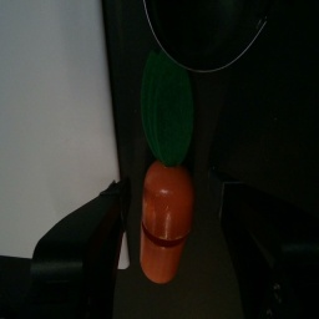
deeper object, the point at (10, 208) vs the point at (84, 166):
The point at (10, 208).
range to the point at (59, 216):
15.6 centimeters.
depth gap the point at (52, 197) vs the point at (128, 15):
4.8 centimeters.
the point at (48, 70) depth value:
11.1 centimeters.
camera range to the point at (76, 20):
9.8 centimeters.
